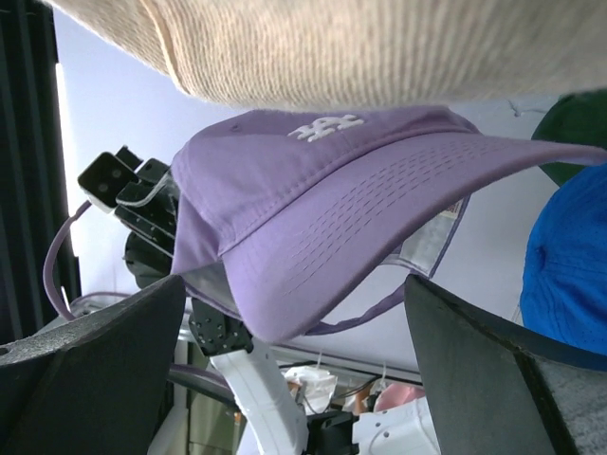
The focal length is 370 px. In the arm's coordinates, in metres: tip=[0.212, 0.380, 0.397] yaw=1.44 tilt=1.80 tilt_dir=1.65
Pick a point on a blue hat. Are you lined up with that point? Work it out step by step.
Blue hat: pixel (563, 298)
Where the gripper would land if lowered straight down: (337, 291)
Offset right in the image ≈ 0.044 m
Offset up in the image ≈ 0.054 m
Image right, in the arm's axes = (cos(yaw), sin(yaw)) = (cos(1.44), sin(1.44)) = (0.130, 0.991)
Image up, in the arm's axes = (-sin(yaw), cos(yaw)) = (-0.991, 0.130)
Move = offset right × image right + offset up × image up = 0.044 × (0.130, 0.991) + 0.054 × (-0.991, 0.130) = (-0.048, 0.051) m
New position = tip + move = (0.212, 0.380) + (-0.048, 0.051) = (0.164, 0.431) m
Length of the move = √((-0.048)² + 0.051²) = 0.070 m
Lined up (within 0.02 m)? 0.070 ≥ 0.02, so no
